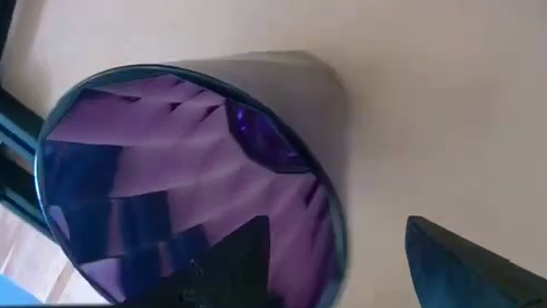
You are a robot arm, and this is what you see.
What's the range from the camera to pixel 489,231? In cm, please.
21.0 cm
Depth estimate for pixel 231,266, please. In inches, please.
2.8 in
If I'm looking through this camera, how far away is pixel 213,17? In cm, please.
22.3 cm
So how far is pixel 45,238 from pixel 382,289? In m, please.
0.297 m
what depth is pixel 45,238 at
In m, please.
0.340 m
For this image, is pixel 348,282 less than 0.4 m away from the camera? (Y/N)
Y
